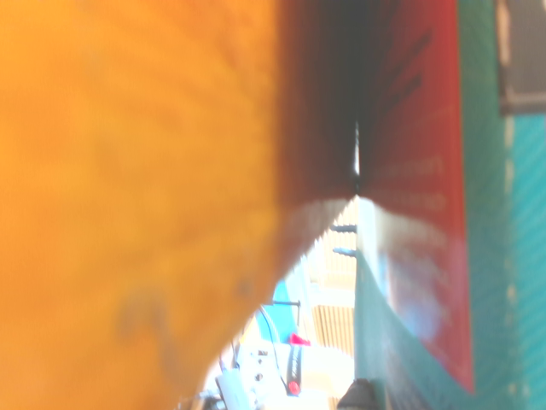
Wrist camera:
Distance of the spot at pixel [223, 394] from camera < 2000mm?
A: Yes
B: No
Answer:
A
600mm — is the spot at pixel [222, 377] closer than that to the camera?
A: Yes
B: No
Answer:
B
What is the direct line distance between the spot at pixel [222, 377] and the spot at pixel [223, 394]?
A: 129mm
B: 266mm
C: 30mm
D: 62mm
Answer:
C
